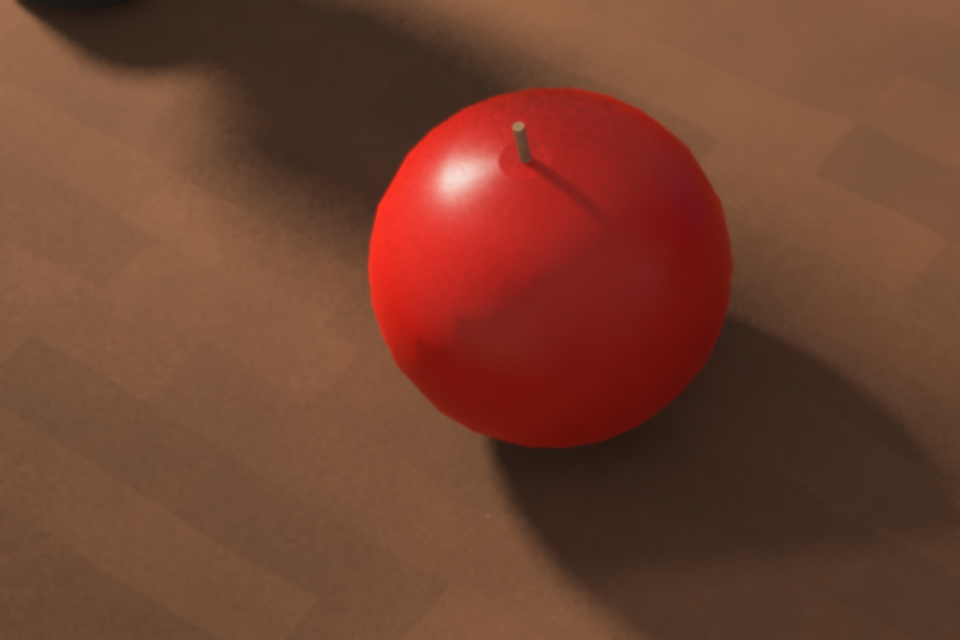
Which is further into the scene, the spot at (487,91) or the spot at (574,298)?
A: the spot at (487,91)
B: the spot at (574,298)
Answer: A
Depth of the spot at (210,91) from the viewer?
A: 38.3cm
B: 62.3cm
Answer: B
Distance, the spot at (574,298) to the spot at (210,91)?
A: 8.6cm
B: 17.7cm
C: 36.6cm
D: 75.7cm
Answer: B
